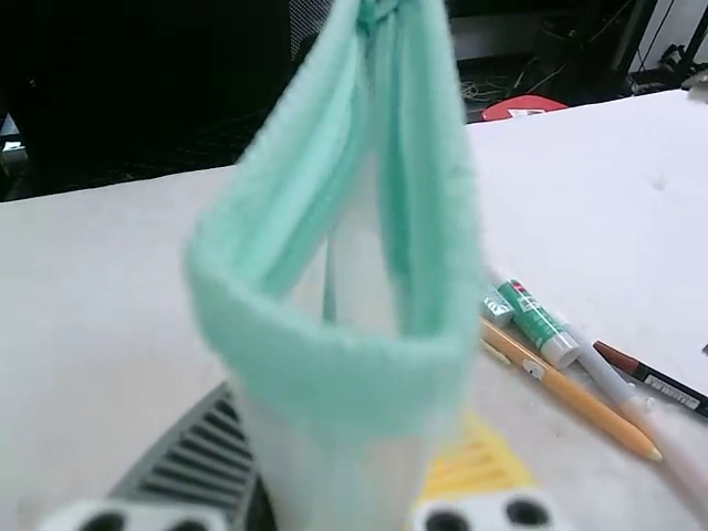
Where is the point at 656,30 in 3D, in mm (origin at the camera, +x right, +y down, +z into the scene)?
(1529, -1196, 2524)

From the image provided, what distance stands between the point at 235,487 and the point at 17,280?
32.2 centimetres

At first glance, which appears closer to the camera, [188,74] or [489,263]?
[489,263]

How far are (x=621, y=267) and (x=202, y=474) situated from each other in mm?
372

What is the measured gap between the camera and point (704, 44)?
2524 mm

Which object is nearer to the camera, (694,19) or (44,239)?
(44,239)

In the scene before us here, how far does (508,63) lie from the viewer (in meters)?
2.68

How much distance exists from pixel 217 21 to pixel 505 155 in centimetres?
32.2

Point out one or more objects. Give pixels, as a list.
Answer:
- mint pouch (343, 332)

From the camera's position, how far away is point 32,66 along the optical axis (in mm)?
488

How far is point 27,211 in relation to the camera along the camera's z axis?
38.3cm

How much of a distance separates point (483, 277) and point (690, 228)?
21.6 cm

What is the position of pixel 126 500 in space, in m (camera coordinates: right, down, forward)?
(-0.036, 0.037, 0.079)

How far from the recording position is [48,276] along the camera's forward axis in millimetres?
338

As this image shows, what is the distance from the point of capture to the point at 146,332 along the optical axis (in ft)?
1.01

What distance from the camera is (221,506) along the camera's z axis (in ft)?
0.27

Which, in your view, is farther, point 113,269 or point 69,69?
point 69,69

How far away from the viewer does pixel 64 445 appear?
0.828 ft
